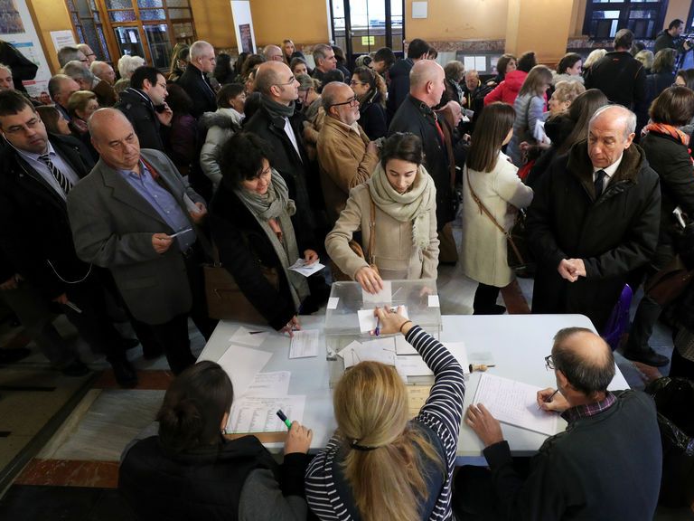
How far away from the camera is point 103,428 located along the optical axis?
2.81 m

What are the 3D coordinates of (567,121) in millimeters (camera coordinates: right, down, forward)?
(1486, -933, 2893)

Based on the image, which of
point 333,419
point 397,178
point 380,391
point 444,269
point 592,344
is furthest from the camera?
point 444,269

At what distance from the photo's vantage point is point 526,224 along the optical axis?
257 cm

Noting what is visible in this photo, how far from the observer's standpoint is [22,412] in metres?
3.02

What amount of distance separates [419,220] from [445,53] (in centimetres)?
927

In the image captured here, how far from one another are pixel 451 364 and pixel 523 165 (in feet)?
10.8

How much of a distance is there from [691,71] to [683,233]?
3.32 meters

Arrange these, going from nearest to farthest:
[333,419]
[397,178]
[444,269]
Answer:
1. [333,419]
2. [397,178]
3. [444,269]

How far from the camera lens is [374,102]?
4024 millimetres

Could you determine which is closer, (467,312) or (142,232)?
(142,232)

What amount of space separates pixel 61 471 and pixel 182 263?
50.9 inches

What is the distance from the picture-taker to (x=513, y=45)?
9.20 m

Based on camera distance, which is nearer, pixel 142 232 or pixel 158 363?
pixel 142 232

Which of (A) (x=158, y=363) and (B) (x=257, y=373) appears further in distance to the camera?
(A) (x=158, y=363)

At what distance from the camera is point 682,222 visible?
8.01 feet

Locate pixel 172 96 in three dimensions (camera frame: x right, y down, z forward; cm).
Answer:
(-148, -141, 397)

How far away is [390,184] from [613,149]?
1090 mm

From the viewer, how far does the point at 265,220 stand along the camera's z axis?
86.5 inches

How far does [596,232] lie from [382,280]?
3.99ft

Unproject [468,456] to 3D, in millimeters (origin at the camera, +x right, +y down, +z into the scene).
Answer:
(430, 686, 1535)

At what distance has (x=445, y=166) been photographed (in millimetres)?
3266

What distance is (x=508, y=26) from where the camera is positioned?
9.70 metres
